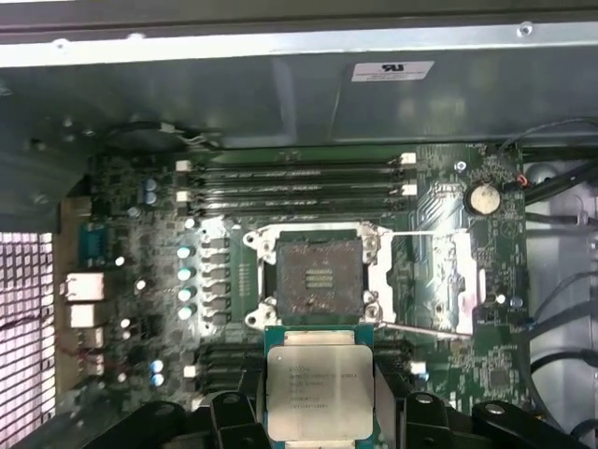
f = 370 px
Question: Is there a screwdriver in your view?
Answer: No, there isn't.

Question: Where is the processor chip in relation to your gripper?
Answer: Between the gripper's black fingers

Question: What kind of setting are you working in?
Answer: You are working inside an open metal computer case.

Question: depth check: the load plate seen at (464,269) vs the cpu seen at (319,392), which is farther
Answer: load plate

